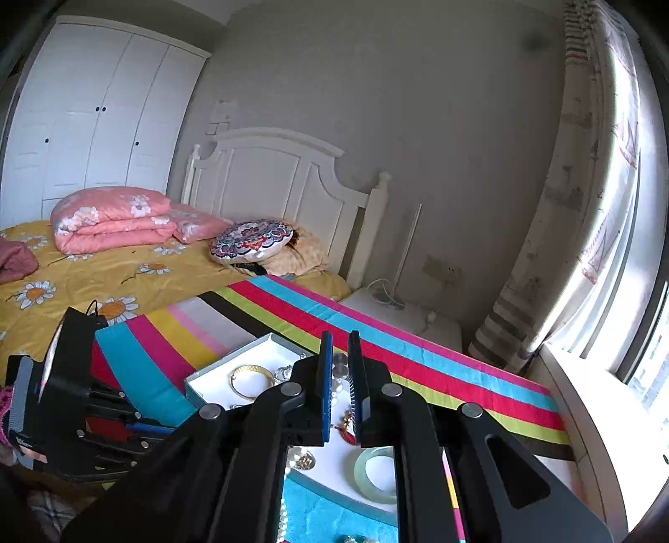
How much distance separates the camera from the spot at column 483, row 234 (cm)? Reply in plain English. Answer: Its depth is about 100cm.
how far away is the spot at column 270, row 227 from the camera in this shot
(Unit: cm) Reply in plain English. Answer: Approximately 108cm.
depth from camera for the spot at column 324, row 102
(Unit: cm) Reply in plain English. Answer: 119cm or so.
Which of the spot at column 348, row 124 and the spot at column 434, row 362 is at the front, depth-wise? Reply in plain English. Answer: The nearer one is the spot at column 434, row 362.
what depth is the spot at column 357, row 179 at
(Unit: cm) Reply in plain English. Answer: Roughly 119cm from the viewpoint.
